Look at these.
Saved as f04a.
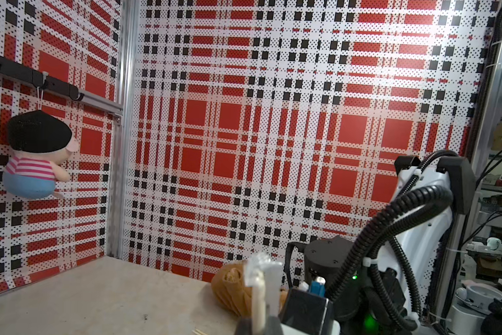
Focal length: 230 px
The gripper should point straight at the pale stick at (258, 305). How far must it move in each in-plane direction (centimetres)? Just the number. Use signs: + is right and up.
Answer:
[0.1, 1.9]
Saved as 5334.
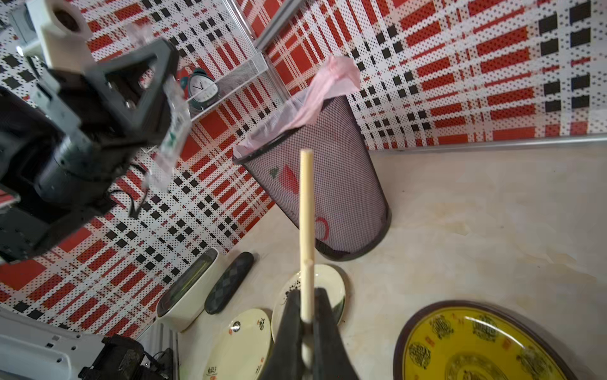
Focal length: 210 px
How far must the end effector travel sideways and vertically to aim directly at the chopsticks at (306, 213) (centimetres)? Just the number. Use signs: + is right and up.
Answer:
[0.0, 4.3]
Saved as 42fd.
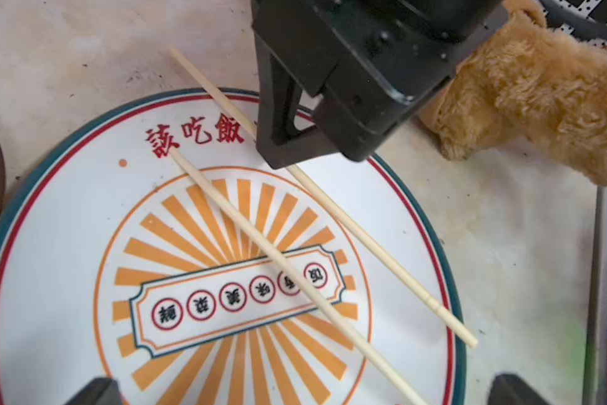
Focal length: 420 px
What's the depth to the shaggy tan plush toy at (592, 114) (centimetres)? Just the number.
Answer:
21.6
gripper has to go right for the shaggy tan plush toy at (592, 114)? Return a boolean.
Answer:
True
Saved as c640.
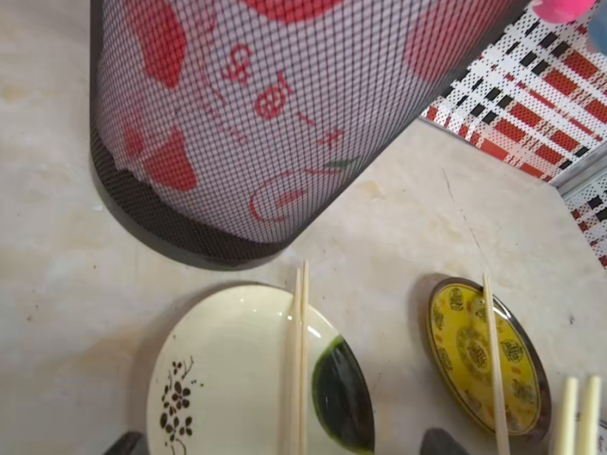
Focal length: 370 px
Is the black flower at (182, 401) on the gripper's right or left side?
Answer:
left
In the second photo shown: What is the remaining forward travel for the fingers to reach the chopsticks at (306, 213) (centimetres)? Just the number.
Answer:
0.6
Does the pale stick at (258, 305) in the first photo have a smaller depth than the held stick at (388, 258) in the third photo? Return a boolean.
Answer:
True
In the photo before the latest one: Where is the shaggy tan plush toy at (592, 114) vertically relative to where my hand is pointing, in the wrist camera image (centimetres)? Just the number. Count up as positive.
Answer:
0.9
